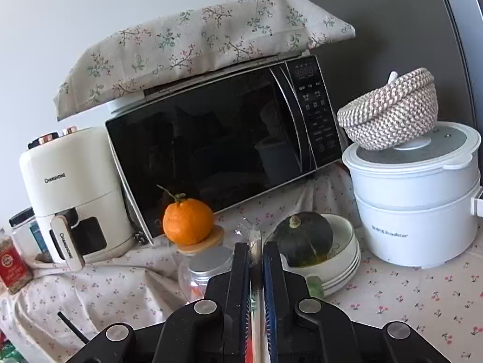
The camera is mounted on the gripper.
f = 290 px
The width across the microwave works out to 24.8 cm.
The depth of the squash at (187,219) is 42.0 cm.
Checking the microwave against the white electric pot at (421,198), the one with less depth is the white electric pot.
